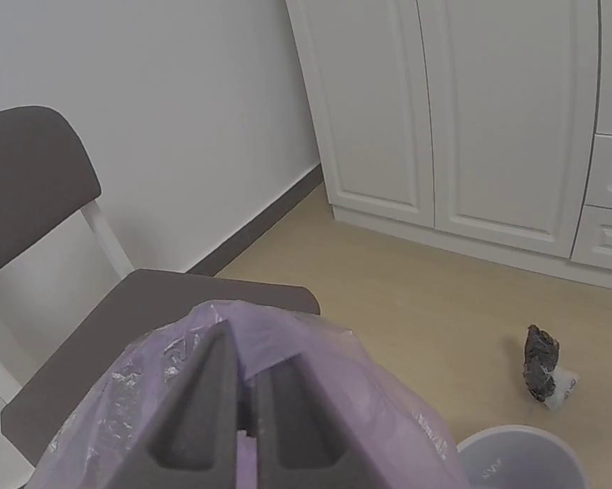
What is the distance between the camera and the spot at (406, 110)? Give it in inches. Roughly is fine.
Around 37 in.
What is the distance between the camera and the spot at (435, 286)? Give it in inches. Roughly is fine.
Around 43 in.
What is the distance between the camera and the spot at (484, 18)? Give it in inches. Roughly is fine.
Around 26 in.
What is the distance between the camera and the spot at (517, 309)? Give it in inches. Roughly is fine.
Around 38 in.
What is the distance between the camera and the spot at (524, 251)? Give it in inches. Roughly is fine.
Around 40 in.
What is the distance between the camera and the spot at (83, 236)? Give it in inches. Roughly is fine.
Around 34 in.
